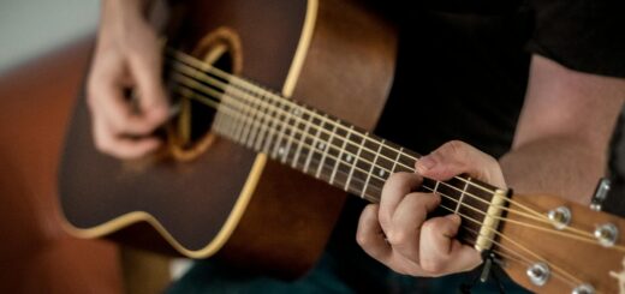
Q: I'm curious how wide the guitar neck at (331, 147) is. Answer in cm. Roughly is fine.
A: 5 centimetres, roughly.
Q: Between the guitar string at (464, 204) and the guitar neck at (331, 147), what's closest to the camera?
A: It's the guitar string.
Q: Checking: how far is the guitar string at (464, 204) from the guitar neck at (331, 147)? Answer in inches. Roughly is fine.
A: Somewhere around 6 inches.
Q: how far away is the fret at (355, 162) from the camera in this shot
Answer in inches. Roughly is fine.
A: Estimated at 32 inches.
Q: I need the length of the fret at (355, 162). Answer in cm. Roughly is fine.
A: I'd put the fret at (355, 162) at 5 centimetres.
